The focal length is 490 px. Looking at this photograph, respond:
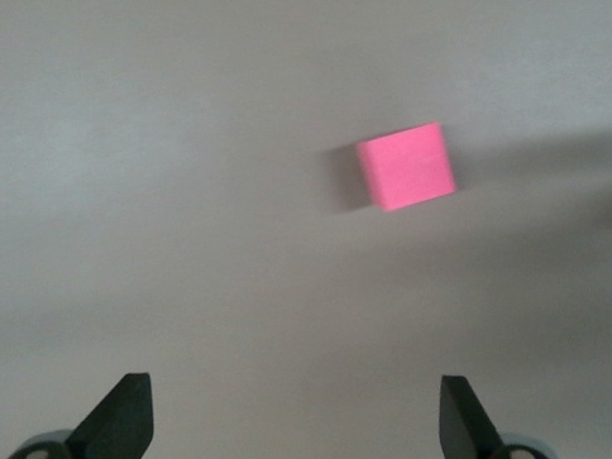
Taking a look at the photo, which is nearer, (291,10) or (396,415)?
(291,10)

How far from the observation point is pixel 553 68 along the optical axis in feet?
1.454

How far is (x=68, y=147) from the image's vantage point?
1.452 feet

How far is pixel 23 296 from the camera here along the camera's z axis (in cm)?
46.3

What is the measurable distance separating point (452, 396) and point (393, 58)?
0.365 m

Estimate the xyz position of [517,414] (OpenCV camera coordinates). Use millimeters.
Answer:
(219, 190, 498)

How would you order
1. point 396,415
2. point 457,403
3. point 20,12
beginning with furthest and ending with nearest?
point 396,415, point 20,12, point 457,403

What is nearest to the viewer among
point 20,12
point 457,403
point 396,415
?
point 457,403

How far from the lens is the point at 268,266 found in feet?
1.528

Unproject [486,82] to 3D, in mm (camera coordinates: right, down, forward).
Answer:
(167, -136, 444)

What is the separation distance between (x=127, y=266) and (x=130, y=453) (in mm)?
345

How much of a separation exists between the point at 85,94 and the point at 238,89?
134mm

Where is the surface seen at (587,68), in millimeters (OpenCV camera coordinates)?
(265, -151, 444)

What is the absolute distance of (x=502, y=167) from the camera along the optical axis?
0.457m

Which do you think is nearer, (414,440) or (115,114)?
(115,114)

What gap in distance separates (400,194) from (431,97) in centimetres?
11.1

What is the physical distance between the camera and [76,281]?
463 mm

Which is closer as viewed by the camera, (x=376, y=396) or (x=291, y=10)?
(x=291, y=10)

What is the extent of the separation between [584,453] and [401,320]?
25.2 centimetres

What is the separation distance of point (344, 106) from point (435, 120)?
0.086 metres

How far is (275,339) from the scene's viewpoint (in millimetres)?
477

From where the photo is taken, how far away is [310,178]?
0.454 metres

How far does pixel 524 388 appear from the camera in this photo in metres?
0.494
